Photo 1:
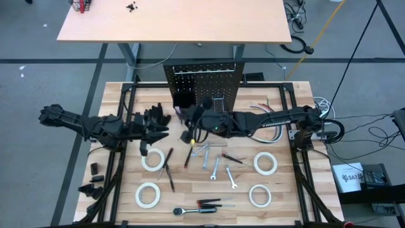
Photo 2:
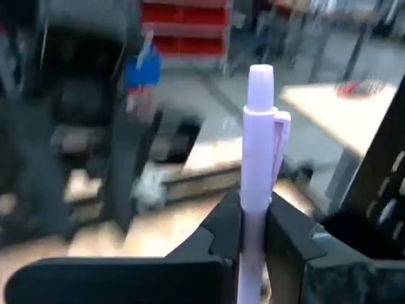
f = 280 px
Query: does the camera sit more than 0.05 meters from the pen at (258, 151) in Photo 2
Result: Yes.
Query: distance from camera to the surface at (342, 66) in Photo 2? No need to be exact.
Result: Measured from the camera, the surface at (342, 66) in Photo 2 is 3.3 meters away.
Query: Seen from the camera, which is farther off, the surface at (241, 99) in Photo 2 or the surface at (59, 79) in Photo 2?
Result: Checking the surface at (241, 99) in Photo 2 against the surface at (59, 79) in Photo 2, the farther from the camera turns out to be the surface at (241, 99) in Photo 2.
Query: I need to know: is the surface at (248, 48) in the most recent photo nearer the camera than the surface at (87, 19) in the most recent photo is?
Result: No.
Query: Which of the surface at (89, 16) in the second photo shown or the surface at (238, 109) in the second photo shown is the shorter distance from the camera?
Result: The nearer to the camera, of the surface at (89, 16) in the second photo shown and the surface at (238, 109) in the second photo shown, is the surface at (89, 16) in the second photo shown.
